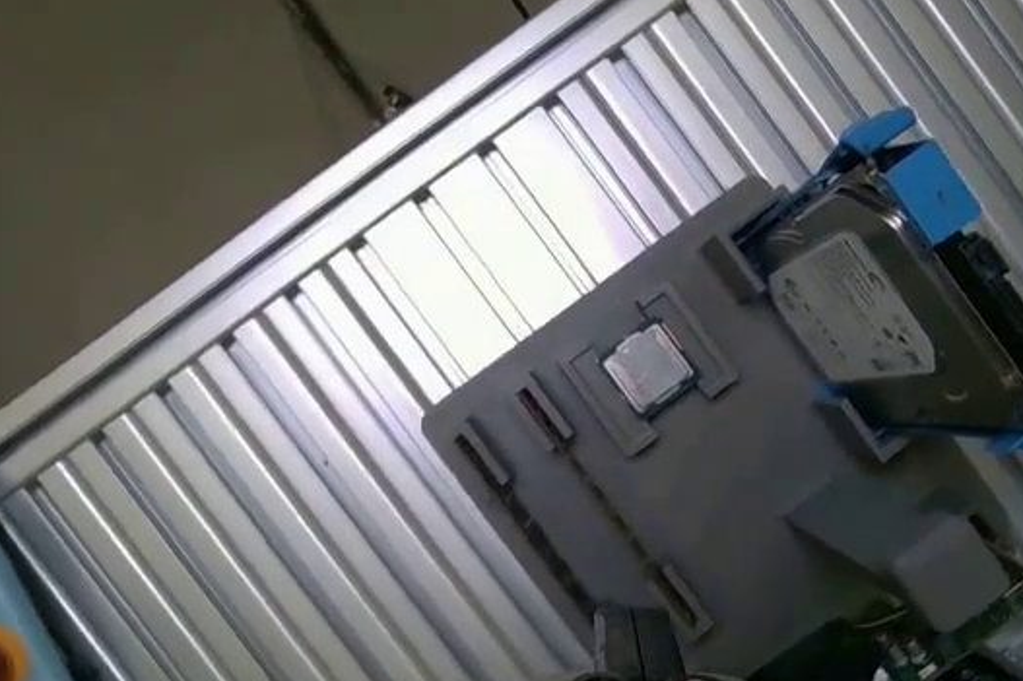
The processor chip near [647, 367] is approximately 3.4 cm in width.
